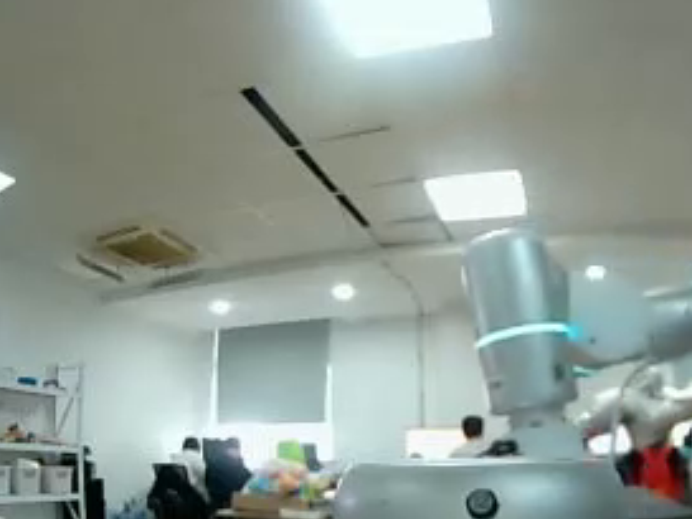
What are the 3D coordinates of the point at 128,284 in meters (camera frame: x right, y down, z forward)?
(-2.225, 0.158, 5.141)

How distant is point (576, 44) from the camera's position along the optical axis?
208.8 cm

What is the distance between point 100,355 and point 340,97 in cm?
385.2

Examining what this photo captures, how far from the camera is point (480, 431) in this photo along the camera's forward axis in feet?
13.493

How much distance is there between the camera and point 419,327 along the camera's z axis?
201.81 inches

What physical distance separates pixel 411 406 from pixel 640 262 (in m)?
2.473

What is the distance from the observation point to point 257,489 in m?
2.209

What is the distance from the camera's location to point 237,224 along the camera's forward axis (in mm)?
4008

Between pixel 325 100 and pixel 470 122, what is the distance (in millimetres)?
769

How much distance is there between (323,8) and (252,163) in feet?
4.270

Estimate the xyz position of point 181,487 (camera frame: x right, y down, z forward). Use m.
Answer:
(-1.784, 2.166, 4.946)

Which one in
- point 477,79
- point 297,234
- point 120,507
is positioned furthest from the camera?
point 120,507

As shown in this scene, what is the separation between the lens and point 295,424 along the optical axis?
16.933 ft

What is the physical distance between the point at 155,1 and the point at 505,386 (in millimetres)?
2134

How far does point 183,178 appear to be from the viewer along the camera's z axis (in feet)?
10.898

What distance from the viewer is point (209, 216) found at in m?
3.852

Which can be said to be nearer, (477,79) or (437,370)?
(477,79)

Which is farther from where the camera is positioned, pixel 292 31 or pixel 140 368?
pixel 140 368

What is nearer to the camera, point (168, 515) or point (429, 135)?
point (429, 135)

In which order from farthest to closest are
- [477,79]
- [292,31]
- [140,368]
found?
[140,368]
[477,79]
[292,31]

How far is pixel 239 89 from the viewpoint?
8.314 feet

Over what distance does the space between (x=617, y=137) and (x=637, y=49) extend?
76.9 cm

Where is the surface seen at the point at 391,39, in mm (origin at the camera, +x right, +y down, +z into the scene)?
(138, -921, 2110)
